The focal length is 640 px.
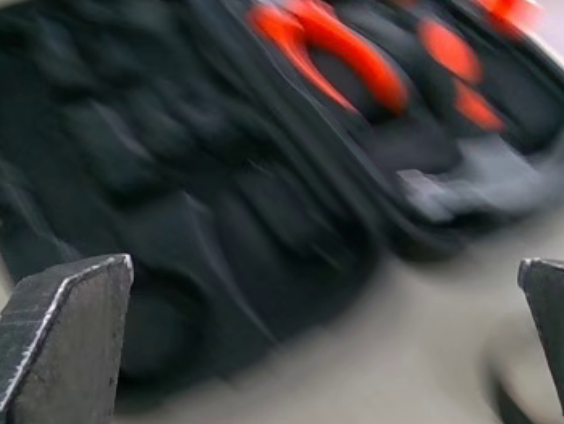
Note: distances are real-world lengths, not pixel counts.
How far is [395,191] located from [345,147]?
0.029m

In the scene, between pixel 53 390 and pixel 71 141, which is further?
pixel 71 141

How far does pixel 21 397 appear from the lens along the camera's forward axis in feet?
0.194

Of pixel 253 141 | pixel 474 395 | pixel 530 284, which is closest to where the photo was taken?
pixel 530 284

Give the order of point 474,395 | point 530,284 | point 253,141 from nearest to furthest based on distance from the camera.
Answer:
point 530,284
point 474,395
point 253,141

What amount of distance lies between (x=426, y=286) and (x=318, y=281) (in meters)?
0.045

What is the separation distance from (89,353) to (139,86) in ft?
0.832

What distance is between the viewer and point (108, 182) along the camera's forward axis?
280 millimetres

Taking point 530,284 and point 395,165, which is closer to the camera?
point 530,284

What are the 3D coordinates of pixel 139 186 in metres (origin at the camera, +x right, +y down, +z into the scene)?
(-0.062, -0.011, 0.280)

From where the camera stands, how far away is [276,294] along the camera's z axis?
254 mm

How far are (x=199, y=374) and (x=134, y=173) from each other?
100 mm

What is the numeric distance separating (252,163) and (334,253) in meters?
0.059

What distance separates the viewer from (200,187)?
11.16 inches

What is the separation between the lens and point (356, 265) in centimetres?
26.5

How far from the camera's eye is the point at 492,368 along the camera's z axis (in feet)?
0.788

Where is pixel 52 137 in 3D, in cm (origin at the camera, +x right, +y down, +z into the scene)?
(-10.7, -3.4, 29.9)

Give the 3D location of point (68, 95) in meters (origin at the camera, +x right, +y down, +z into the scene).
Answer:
(-0.105, -0.057, 0.316)

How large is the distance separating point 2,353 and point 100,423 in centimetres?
2.5

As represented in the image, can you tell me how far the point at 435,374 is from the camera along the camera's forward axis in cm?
23.7

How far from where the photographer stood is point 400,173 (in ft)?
0.922

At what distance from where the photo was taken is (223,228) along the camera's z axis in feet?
0.892

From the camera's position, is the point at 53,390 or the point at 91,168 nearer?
the point at 53,390
